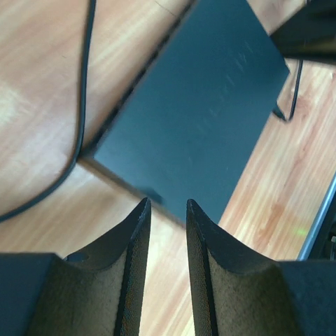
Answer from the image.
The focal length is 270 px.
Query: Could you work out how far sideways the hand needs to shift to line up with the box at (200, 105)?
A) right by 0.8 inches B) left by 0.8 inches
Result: A)
